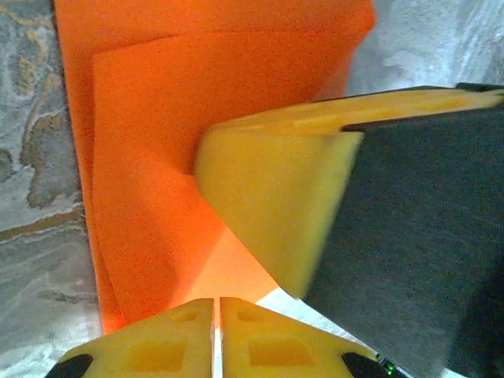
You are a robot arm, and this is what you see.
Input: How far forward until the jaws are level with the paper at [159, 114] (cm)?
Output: 1.0
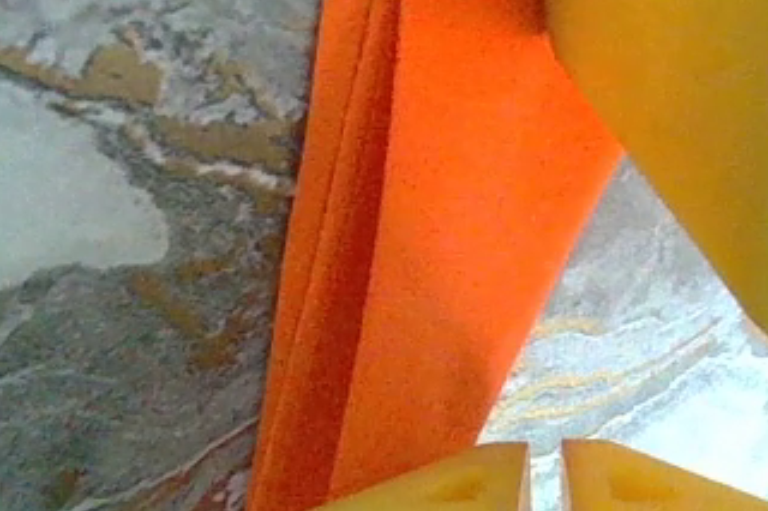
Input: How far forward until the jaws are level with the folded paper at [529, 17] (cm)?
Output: 1.6
